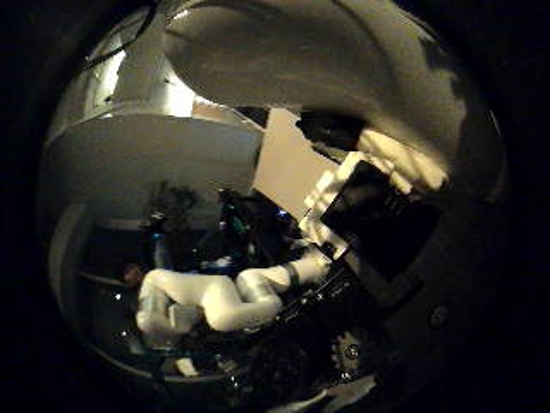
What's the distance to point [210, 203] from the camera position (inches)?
About 81.8 inches from the camera.
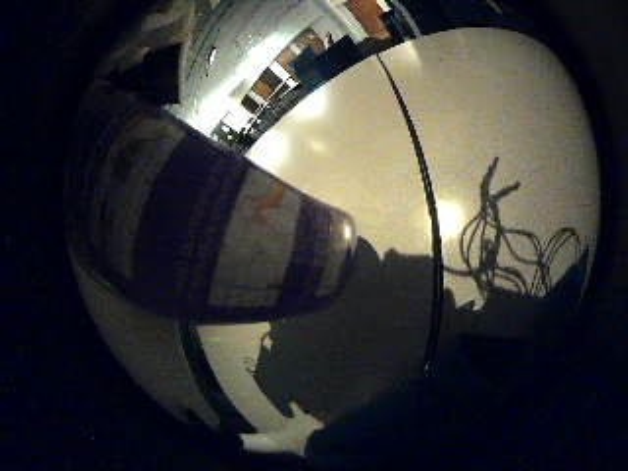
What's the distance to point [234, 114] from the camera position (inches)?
About 117.9 inches from the camera.
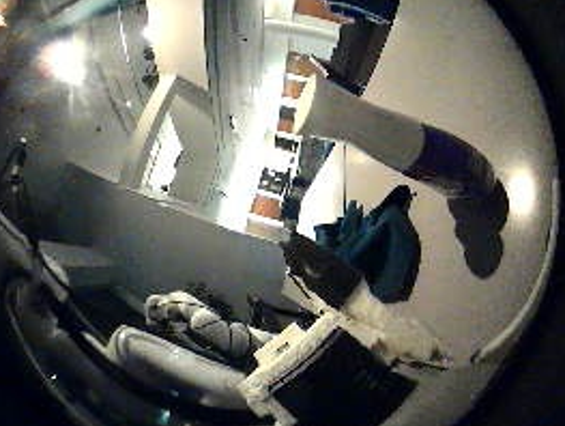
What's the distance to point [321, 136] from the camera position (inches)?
About 4.6 inches from the camera.
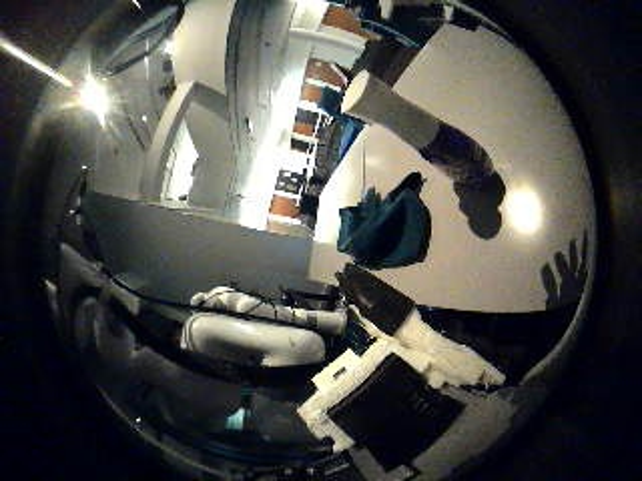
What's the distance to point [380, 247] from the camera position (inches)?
About 14.3 inches from the camera.
